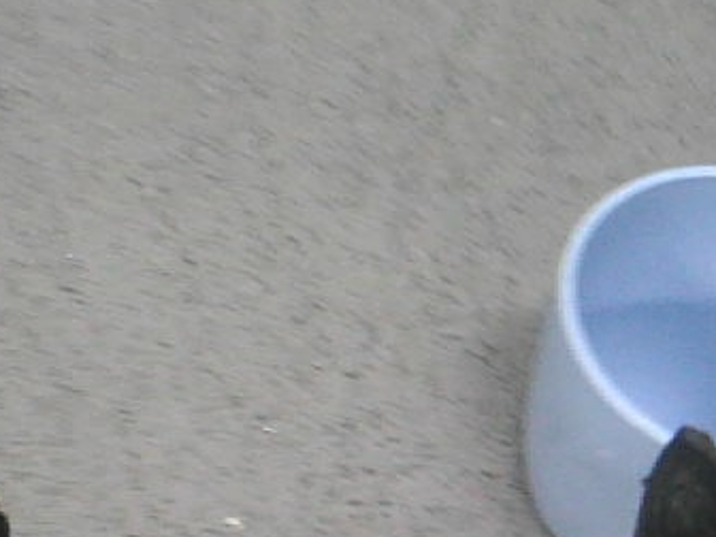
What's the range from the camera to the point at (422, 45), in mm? It's 429 millimetres away.
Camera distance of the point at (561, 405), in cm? 24.3 centimetres from the camera.
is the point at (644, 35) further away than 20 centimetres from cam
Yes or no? yes
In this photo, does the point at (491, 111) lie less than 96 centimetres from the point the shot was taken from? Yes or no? yes
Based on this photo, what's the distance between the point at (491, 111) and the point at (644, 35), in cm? approx 8.0 centimetres
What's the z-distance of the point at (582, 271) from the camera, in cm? 25.0 centimetres.
